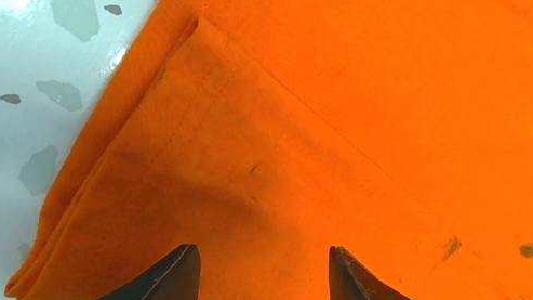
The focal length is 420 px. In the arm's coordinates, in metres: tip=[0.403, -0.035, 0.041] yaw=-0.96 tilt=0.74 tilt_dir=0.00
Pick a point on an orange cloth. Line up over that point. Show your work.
Orange cloth: pixel (398, 93)
Spot straight below the gripper: (233, 228)
Offset right in the picture ≈ 0.085 m
Offset up in the picture ≈ 0.053 m
Picture right, in the arm's axes = (cos(yaw), sin(yaw)) = (cos(-0.96), sin(-0.96)) = (0.574, -0.819)
Picture up, in the arm's axes = (-sin(yaw), cos(yaw)) = (0.819, 0.574)
Move = offset right × picture right + offset up × picture up = 0.085 × (0.574, -0.819) + 0.053 × (0.819, 0.574) = (0.092, -0.039) m
Goal = tip + move = (0.403, -0.035) + (0.092, -0.039) = (0.495, -0.074) m
Distance to move = √(0.092² + (-0.039)²) = 0.100 m
Lined up before moving (within 0.02 m)? 0.100 ≥ 0.02, so no
